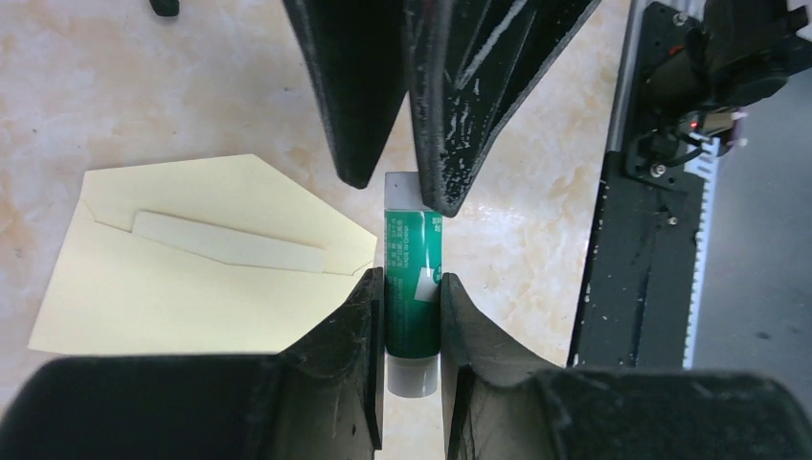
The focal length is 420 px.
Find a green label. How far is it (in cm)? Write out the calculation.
Position in the image: (413, 225)
Endpoints: (413, 211), (413, 357)
Apparent size = 357 - 211 = 146 px
True size ≈ 4.7 cm
Distance = focal length * true size / apparent size = 420 * 4.7 / 146 = 13.5 cm
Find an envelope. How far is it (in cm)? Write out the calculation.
Position in the image: (147, 296)
Endpoints: (59, 256), (373, 253)
Apparent size = sqrt((373 - 59)^2 + (256 - 253)^2) = 314 px
True size ≈ 22.5 cm
Distance = focal length * true size / apparent size = 420 * 22.5 / 314 = 30.1 cm
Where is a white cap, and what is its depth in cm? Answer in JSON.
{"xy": [413, 373], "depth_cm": 13.4}
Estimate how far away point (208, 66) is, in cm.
33.0
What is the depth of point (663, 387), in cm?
3.2
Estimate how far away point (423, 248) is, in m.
0.130
